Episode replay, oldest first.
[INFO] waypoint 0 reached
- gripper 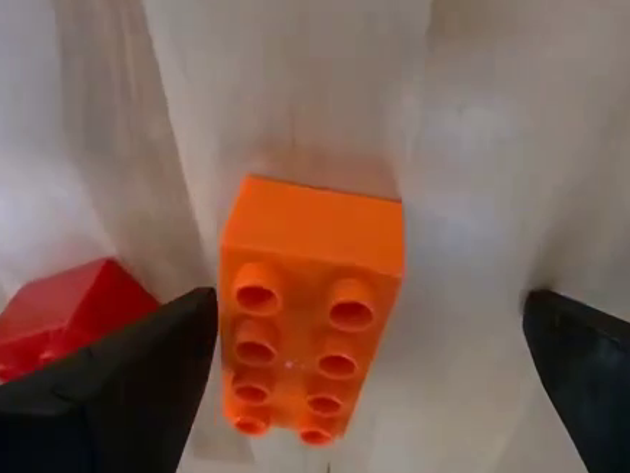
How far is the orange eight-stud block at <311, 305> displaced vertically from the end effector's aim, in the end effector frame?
up by 1.6 cm
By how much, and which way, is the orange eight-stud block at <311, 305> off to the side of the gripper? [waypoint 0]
left by 1.4 cm
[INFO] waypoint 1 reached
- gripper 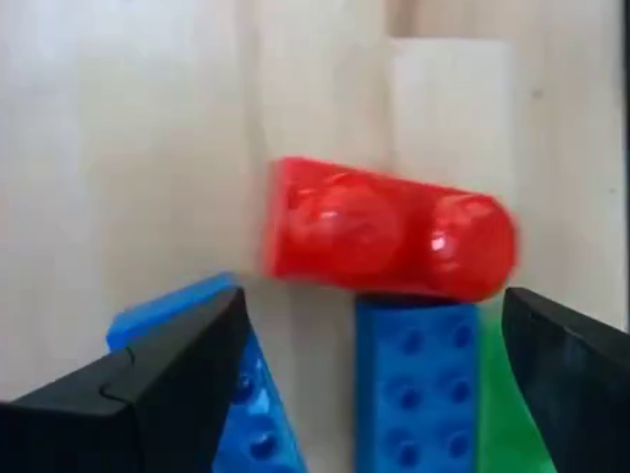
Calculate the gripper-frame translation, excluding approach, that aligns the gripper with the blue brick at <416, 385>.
right by 1.2 cm and down by 2.6 cm
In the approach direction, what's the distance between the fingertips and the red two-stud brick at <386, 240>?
0.8 cm
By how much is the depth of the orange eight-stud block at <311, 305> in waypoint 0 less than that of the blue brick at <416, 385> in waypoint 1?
4.6 cm
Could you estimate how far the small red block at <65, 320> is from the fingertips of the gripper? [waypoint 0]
6.6 cm
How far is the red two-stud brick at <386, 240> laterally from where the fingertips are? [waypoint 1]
right by 0.2 cm
